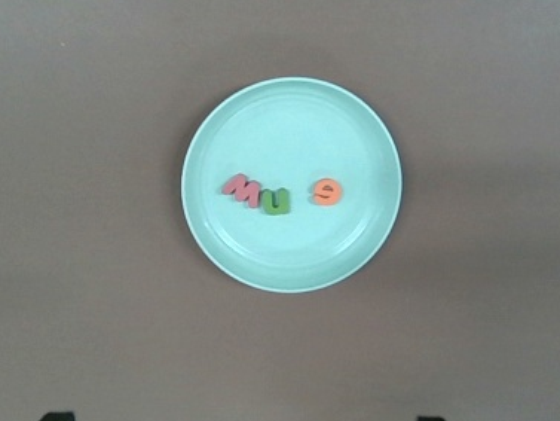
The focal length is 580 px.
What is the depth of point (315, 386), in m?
0.603
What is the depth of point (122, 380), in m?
0.587
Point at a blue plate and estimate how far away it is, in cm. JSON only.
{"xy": [287, 134], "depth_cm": 52.2}
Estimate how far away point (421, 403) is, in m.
0.617
